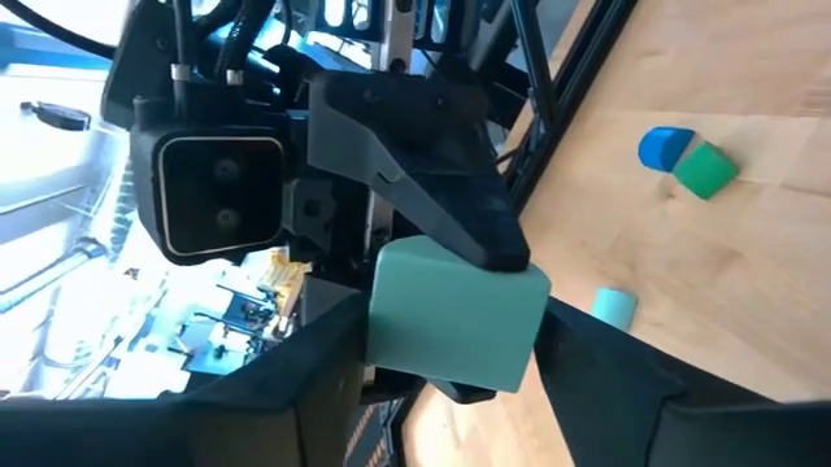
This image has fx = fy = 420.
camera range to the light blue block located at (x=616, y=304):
13.2 inches.
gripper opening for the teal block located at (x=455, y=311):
1.4 inches.
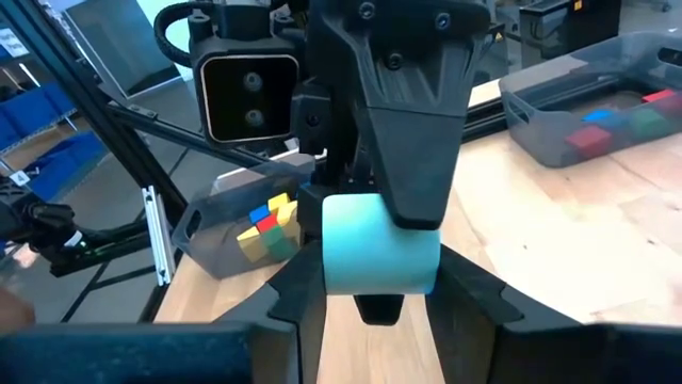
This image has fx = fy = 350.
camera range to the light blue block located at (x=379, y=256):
3.4 inches.
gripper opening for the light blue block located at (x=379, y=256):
1.2 inches.
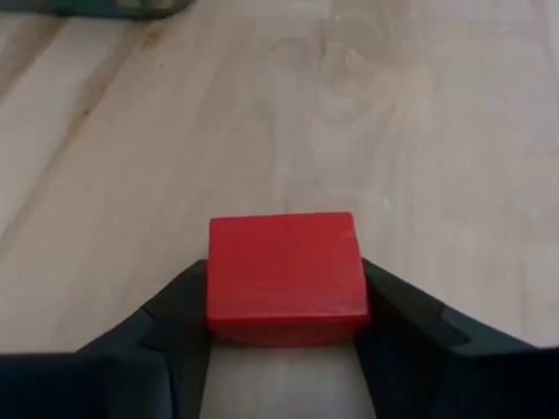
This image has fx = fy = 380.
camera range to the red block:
3.5 inches.
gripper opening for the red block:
1.5 inches.
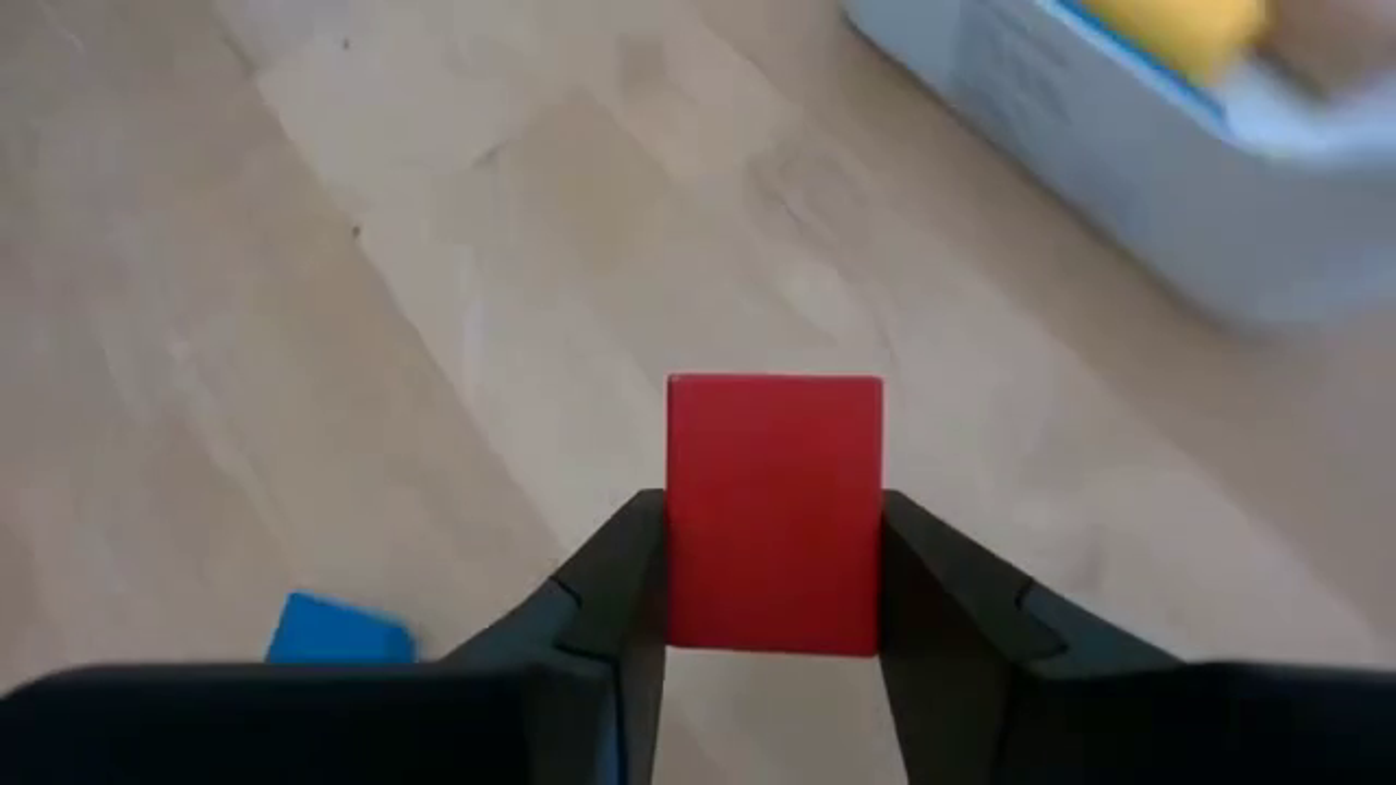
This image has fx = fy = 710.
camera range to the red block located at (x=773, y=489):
3.8 inches.
